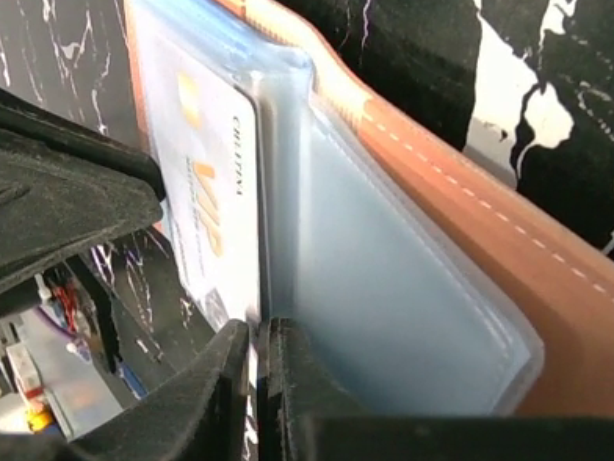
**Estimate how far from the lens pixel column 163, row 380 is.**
0.309 metres, roughly.

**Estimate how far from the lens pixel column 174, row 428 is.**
0.077 metres, roughly.

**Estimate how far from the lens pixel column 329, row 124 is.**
0.112 metres, roughly.

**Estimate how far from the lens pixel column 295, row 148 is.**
0.124 metres, roughly.

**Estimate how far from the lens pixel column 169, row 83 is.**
0.146 metres, roughly.

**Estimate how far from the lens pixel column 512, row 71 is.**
0.090 metres, roughly.

